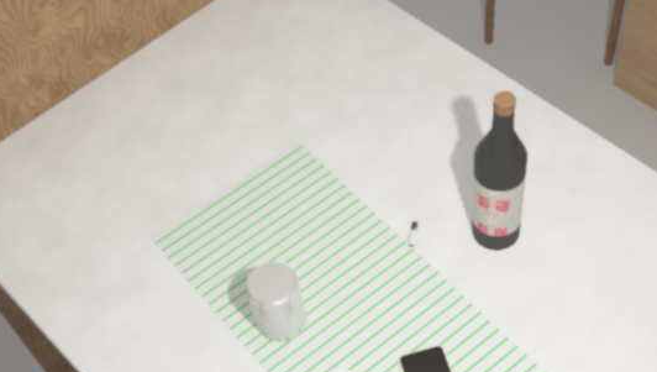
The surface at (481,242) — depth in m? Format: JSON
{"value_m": 1.47}
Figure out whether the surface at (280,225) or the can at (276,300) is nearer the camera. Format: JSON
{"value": "can at (276,300)"}
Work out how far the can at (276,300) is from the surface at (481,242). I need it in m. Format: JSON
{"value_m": 0.35}
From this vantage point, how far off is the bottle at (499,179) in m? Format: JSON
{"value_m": 1.33}
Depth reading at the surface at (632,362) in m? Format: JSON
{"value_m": 1.33}
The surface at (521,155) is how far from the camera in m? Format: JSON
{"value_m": 1.32}
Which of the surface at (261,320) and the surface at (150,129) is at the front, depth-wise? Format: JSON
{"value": "surface at (261,320)"}
